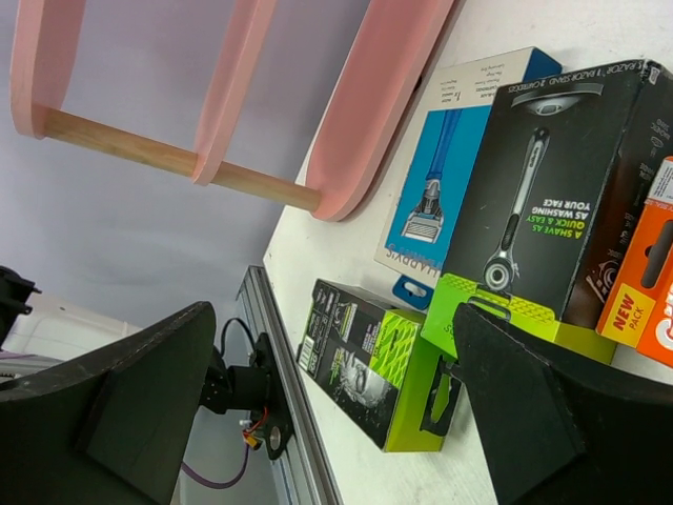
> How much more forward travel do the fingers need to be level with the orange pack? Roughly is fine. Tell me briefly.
Approximately 26mm.
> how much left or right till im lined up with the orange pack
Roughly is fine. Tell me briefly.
Roughly 156mm right for the orange pack.
